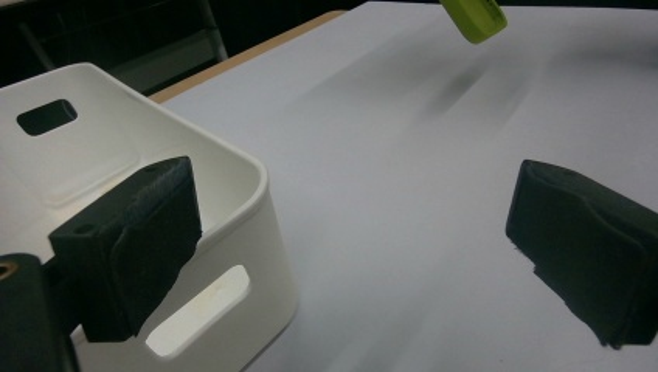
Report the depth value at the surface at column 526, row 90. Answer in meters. 0.334 meters
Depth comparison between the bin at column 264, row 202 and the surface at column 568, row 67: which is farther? the surface at column 568, row 67
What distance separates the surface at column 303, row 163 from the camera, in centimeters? 29.4 centimeters
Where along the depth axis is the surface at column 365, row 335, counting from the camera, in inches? 6.8 inches
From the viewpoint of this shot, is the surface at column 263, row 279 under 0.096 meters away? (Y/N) N
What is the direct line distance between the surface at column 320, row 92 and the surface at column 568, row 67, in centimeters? 27.0 centimeters
